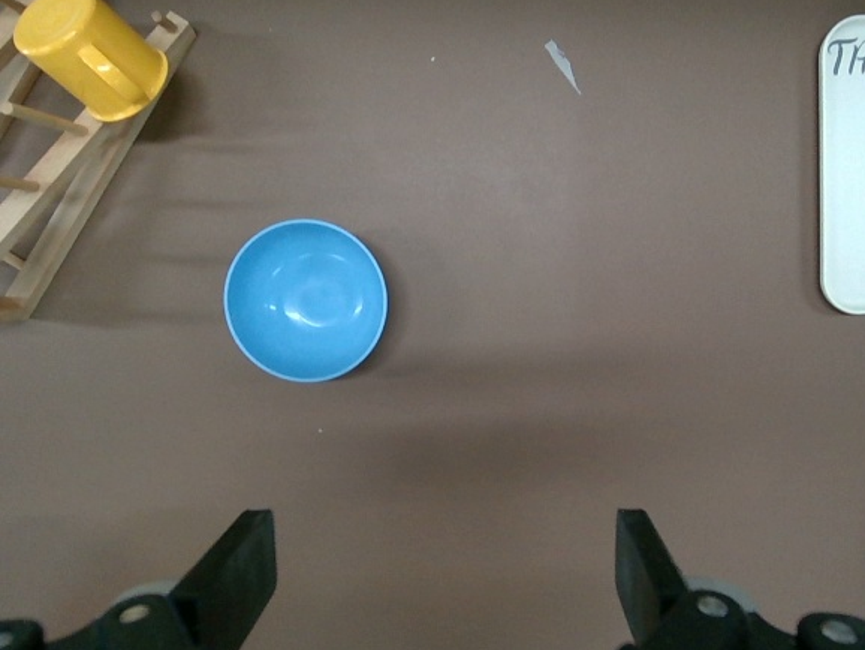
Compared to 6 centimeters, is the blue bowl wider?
yep
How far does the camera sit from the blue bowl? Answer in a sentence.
Along the camera's viewing axis, the blue bowl is 51.2 centimeters out.
